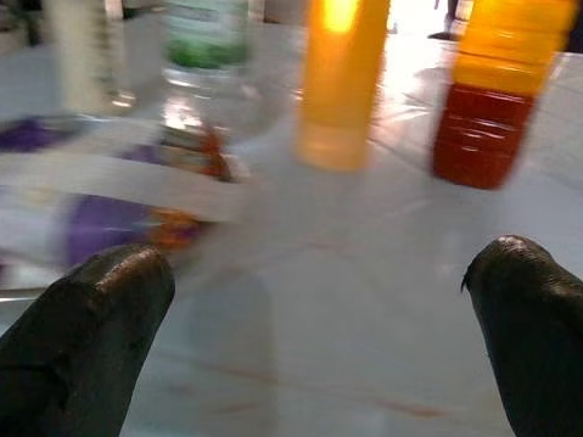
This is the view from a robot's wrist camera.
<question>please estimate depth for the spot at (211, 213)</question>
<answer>192 mm.</answer>
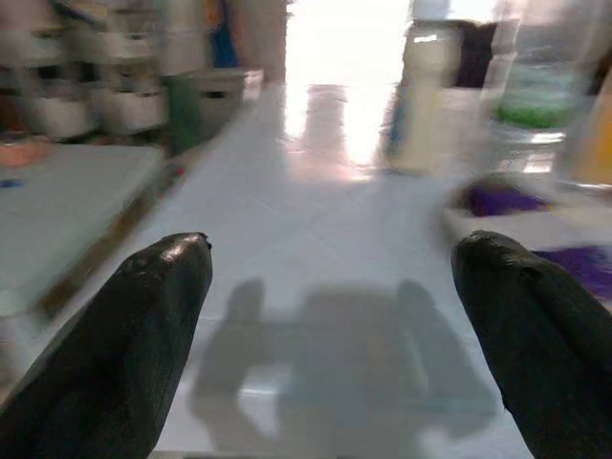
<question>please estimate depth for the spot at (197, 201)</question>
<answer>294 mm.</answer>
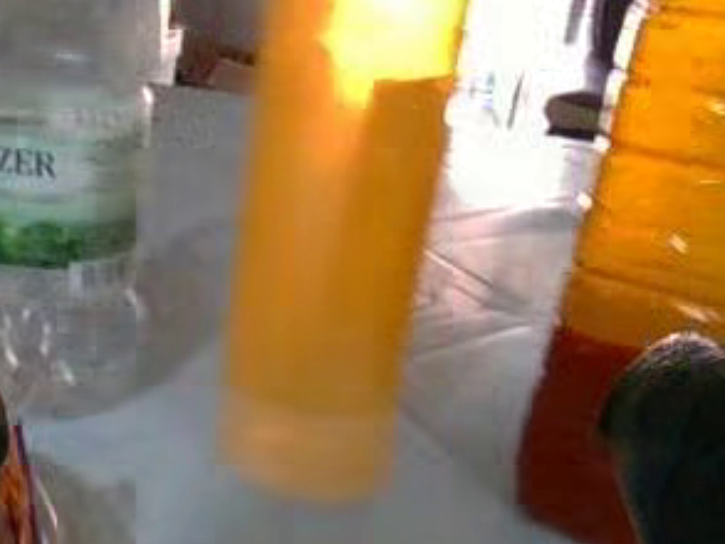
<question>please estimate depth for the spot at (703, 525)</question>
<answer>85 mm.</answer>
